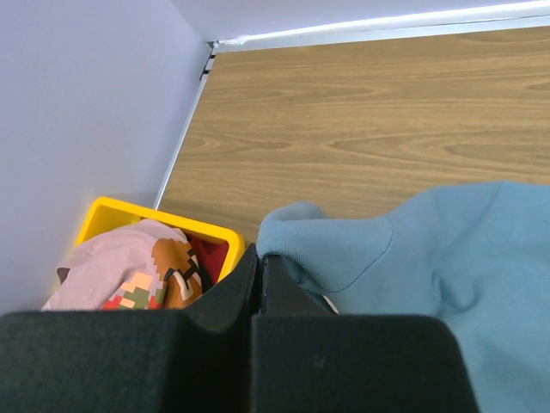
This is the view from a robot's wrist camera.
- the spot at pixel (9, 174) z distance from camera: 366 millimetres
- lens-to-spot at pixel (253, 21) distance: 497 millimetres
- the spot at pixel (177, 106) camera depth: 551 millimetres
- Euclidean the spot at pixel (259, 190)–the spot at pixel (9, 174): 277 millimetres
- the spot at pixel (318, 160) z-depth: 392 millimetres
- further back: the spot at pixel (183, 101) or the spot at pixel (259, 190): The spot at pixel (183, 101)
